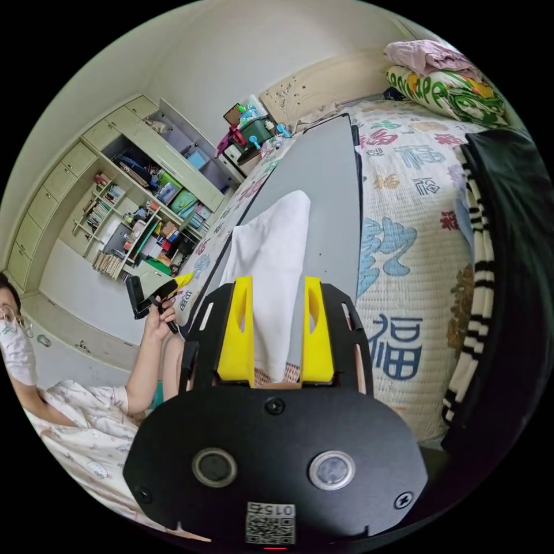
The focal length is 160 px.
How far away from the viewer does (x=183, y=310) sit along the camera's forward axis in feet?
2.380

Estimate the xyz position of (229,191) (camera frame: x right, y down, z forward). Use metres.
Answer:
(-1.030, -2.115, 3.431)

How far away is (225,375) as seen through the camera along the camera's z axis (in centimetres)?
6.1

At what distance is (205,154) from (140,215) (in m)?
1.956

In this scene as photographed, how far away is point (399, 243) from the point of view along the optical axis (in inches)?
11.50

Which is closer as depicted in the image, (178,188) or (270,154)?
(270,154)

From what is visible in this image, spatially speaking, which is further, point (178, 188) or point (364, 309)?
point (178, 188)

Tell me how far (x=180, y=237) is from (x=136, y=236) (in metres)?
0.834

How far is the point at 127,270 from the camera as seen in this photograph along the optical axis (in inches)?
83.82

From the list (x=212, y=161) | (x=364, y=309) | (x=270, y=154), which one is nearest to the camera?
(x=364, y=309)

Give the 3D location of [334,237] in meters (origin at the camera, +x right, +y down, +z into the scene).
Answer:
(0.148, -0.108, 0.373)

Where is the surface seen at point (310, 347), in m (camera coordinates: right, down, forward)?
(0.017, 0.030, 0.070)

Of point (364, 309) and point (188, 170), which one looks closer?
point (364, 309)

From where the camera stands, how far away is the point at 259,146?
2.049 meters

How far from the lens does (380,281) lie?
0.284 m

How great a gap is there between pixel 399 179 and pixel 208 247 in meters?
1.009

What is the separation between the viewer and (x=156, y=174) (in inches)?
89.77

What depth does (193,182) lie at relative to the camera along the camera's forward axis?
2.725 metres

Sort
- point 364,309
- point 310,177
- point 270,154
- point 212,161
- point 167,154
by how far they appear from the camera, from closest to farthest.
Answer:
1. point 364,309
2. point 310,177
3. point 270,154
4. point 167,154
5. point 212,161

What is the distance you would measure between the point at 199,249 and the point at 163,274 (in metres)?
2.156

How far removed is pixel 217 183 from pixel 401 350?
4.315 meters

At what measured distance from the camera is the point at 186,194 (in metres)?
2.724

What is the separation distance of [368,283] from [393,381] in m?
0.190
